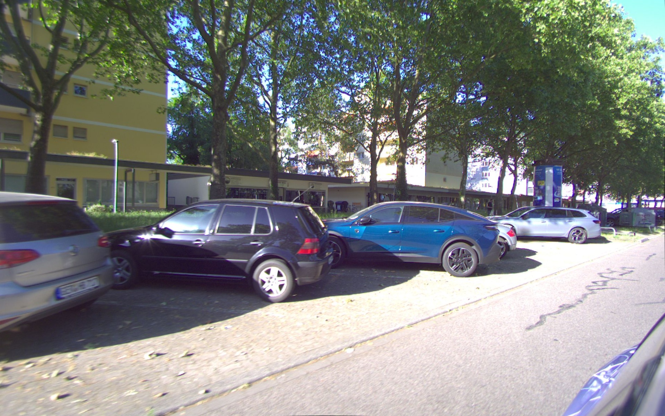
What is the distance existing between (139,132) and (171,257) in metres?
24.0

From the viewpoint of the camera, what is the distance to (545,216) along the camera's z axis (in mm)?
14436

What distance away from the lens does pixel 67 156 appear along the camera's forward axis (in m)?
19.5

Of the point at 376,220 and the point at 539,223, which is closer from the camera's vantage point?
the point at 376,220

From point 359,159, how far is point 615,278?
53.4 metres

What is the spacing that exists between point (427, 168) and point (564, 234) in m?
38.3

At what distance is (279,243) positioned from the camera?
5.00m

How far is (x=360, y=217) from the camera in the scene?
7.52 metres

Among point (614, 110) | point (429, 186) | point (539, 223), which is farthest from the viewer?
point (429, 186)

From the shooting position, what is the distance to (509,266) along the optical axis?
823 centimetres

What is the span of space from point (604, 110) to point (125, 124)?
3413 cm

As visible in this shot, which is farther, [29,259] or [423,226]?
[423,226]

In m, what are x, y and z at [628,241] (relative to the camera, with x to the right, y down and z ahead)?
(12.96, 1.55, 14.85)

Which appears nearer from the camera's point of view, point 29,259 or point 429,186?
point 29,259

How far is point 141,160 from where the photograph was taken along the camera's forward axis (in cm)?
2552

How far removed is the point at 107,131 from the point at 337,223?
2337cm

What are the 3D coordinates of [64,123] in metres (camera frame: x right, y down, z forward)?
(-17.19, -5.01, 22.42)

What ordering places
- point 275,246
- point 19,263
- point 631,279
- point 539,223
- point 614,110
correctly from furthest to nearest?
point 614,110
point 539,223
point 631,279
point 275,246
point 19,263

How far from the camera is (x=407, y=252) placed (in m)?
7.29

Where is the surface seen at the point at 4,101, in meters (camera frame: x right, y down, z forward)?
(-17.88, -5.42, 18.99)

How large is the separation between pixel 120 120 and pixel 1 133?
636cm

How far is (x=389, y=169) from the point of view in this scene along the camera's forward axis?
5514 cm

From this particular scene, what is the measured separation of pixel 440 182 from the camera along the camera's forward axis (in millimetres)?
54382
